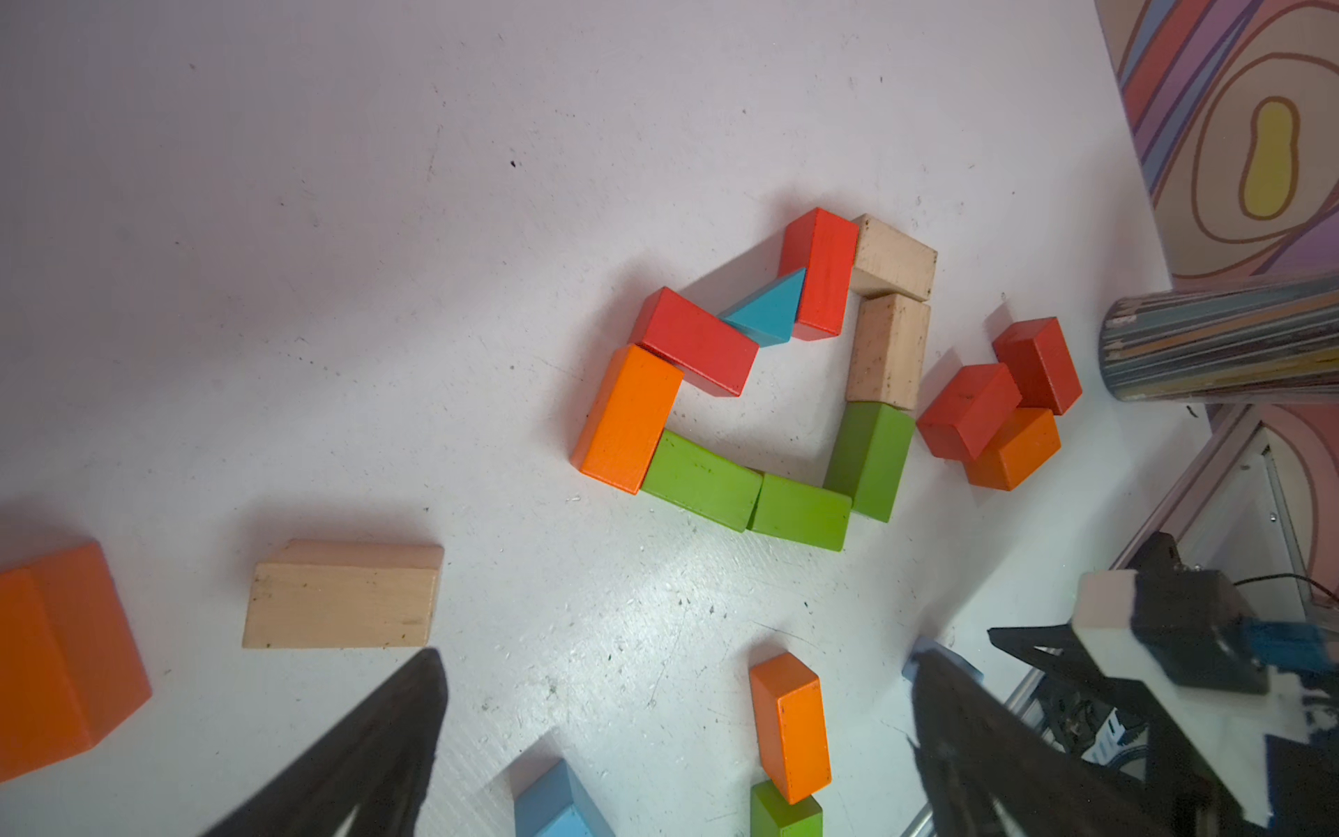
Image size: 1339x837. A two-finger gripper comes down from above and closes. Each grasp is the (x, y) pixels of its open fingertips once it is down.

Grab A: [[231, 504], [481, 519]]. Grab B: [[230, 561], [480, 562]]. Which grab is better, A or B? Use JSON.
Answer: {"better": "B", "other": "slips"}

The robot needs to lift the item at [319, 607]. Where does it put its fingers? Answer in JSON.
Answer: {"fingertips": [[351, 653], [372, 518]]}

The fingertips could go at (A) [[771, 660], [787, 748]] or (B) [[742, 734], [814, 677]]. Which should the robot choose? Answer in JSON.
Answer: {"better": "B", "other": "finger_hits_object"}

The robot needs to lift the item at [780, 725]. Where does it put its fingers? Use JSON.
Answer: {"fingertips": [[731, 764], [832, 709]]}

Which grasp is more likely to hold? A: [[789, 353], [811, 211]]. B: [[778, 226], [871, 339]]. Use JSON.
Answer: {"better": "A", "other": "finger_hits_object"}

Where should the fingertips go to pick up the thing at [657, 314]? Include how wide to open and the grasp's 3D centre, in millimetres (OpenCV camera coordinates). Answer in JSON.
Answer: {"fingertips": [[759, 261], [770, 367]], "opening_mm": 55, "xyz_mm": [52, -50, 261]}

